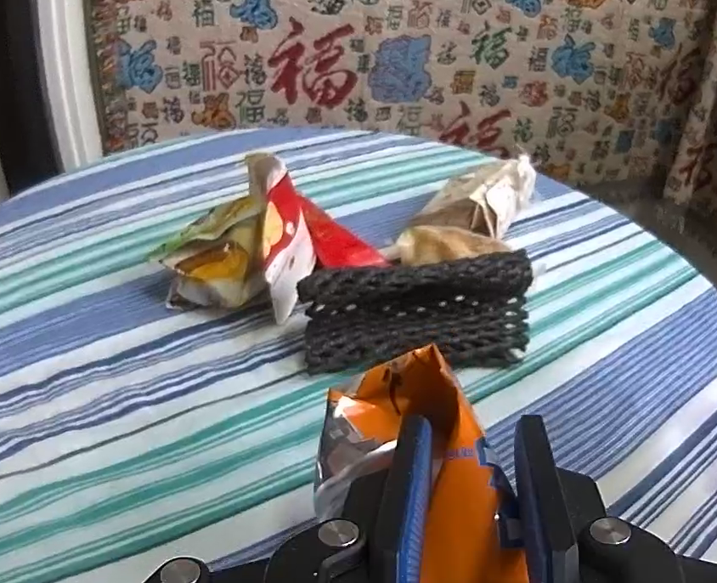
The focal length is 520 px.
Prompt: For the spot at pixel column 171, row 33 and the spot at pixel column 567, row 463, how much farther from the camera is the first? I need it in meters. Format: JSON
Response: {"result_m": 0.37}

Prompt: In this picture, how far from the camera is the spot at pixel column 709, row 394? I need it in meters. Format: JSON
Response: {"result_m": 0.24}

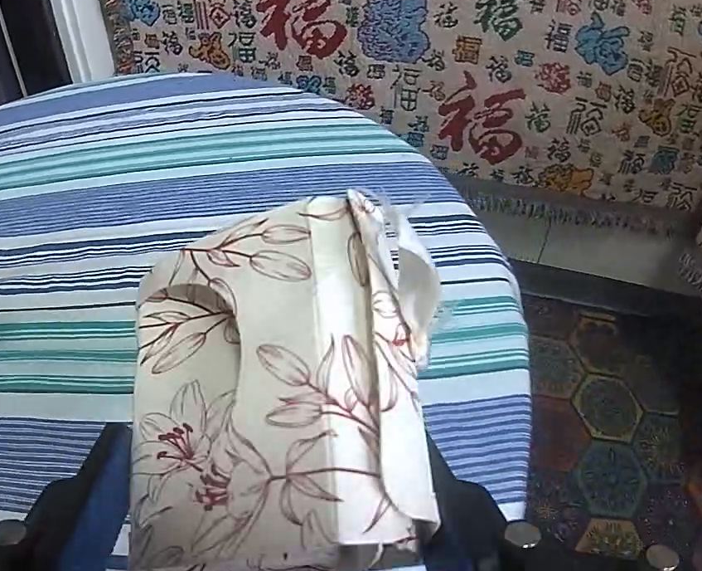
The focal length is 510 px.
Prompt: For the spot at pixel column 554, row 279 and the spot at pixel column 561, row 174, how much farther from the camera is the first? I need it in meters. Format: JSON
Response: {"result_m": 0.19}

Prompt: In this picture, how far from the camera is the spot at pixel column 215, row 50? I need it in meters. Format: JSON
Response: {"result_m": 0.64}

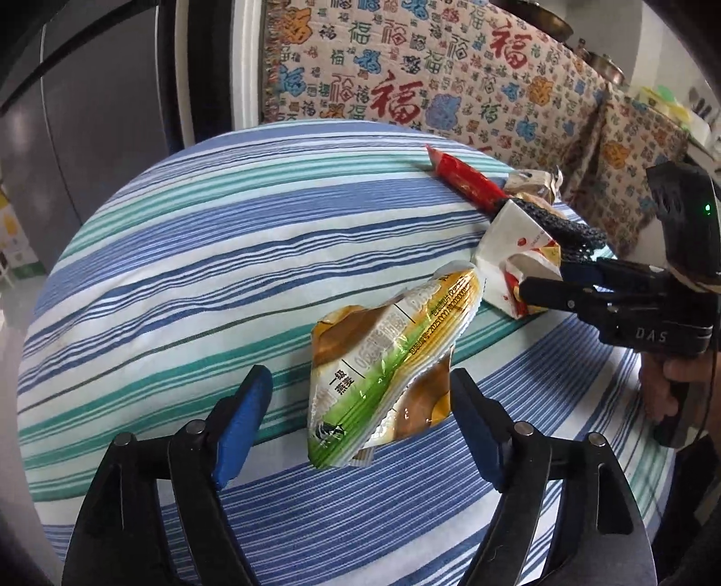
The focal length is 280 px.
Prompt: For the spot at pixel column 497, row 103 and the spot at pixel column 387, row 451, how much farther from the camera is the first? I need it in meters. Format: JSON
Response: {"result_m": 0.41}

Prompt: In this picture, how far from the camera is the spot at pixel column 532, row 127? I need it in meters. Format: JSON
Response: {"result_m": 0.56}

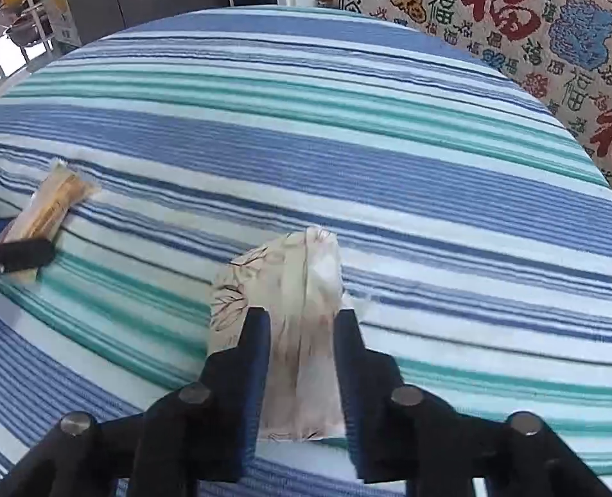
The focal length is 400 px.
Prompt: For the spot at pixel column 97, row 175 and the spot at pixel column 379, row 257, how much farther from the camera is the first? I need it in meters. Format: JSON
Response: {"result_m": 0.04}

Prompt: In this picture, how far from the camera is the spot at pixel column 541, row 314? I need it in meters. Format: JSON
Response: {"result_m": 0.19}

